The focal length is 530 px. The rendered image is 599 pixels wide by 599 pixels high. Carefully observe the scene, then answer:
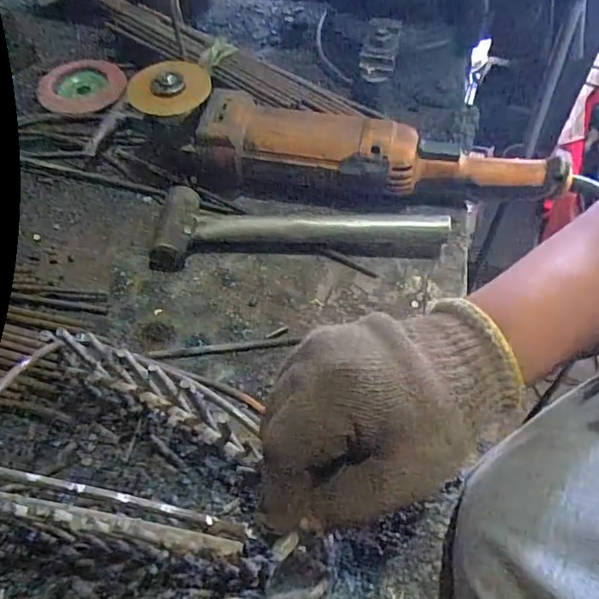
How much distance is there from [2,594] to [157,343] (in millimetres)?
180

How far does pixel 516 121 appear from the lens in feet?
2.389

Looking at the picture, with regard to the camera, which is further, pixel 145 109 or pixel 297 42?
pixel 297 42

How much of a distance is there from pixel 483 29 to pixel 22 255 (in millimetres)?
518

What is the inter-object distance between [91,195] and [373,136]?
26.6 centimetres

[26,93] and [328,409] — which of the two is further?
[26,93]

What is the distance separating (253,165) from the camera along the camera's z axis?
47.8cm

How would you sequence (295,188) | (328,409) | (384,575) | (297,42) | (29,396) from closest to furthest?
1. (328,409)
2. (384,575)
3. (29,396)
4. (295,188)
5. (297,42)

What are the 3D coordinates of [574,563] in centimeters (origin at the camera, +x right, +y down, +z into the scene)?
(10.4, 10.0, 20.1)

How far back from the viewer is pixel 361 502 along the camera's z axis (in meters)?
0.239

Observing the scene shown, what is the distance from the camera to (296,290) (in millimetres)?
436

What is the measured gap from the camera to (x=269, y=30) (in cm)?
64.8

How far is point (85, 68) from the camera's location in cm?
59.2

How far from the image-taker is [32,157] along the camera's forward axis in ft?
1.705

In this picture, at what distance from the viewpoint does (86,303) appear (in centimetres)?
42.6

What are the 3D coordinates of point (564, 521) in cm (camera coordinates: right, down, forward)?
(10.9, 9.2, 21.9)

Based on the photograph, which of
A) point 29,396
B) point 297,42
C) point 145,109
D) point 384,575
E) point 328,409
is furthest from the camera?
point 297,42

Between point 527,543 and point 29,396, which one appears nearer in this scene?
point 527,543

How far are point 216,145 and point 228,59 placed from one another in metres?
0.156

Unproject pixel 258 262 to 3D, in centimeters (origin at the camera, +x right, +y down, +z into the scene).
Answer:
(-3.5, -3.2, 45.3)

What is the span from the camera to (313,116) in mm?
456

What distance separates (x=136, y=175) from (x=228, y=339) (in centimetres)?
20.5

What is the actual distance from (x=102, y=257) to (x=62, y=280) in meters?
0.037
